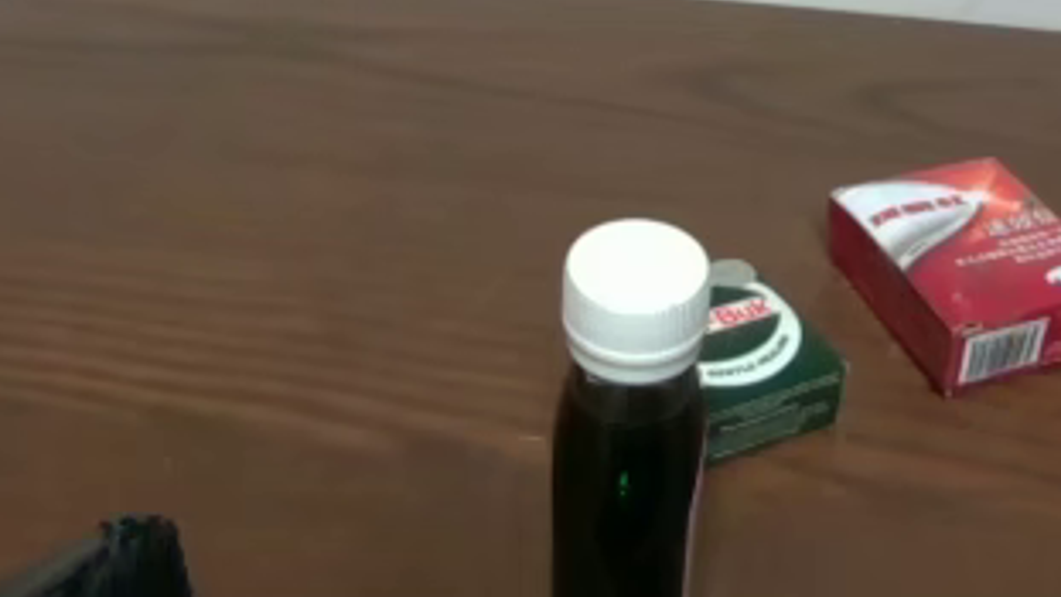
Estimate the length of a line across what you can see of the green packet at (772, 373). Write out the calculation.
Physical size ≈ 4.8 cm
Edges: (766, 285), (778, 441)
Apparent size = √((778 - 766)² + (441 - 285)²) = 156 px
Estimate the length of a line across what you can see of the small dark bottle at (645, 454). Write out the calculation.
Physical size ≈ 3.0 cm
Edges: (554, 453), (700, 456)
Apparent size = √((700 - 554)² + (456 - 453)²) = 146 px
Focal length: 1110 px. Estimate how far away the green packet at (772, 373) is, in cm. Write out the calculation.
Distance = focal length × physical size / apparent size = 1110 × 4.8 / 156 = 34.2 cm
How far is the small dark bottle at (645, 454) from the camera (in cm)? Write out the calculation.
Distance = focal length × physical size / apparent size = 1110 × 3.0 / 146 = 22.8 cm
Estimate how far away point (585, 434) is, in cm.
22.3
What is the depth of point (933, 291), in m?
0.352
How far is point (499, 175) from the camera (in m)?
0.453
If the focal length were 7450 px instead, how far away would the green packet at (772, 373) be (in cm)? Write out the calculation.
Distance = focal length × physical size / apparent size = 7450 × 4.8 / 156 = 229.2 cm
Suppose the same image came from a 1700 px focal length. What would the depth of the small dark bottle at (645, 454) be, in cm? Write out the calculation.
Distance = focal length × physical size / apparent size = 1700 × 3.0 / 146 = 34.9 cm
